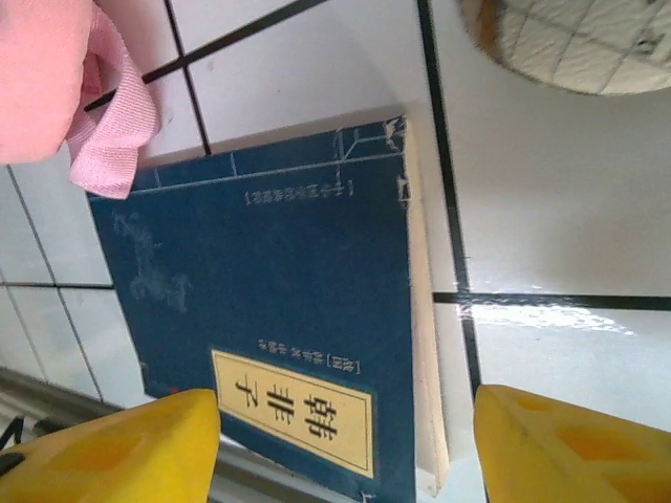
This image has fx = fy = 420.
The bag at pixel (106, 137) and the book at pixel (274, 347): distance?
11.2 cm

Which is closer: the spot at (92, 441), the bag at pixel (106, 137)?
The spot at (92, 441)

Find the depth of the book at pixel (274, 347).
17.8 cm

